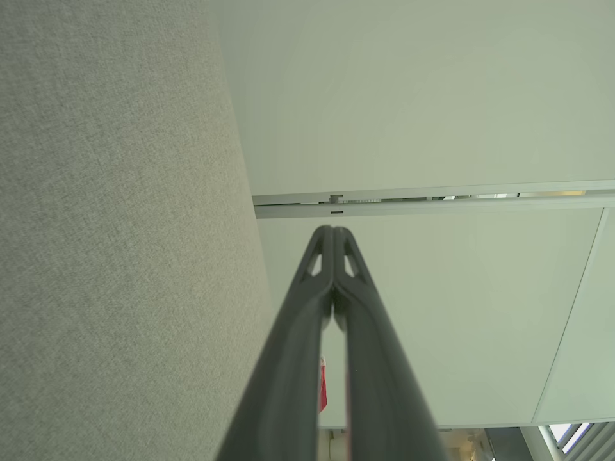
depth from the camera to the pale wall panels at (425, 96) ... 70 cm
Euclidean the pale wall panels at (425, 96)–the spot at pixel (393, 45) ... 13 cm
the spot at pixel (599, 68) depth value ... 62 cm
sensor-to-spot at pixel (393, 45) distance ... 66 cm
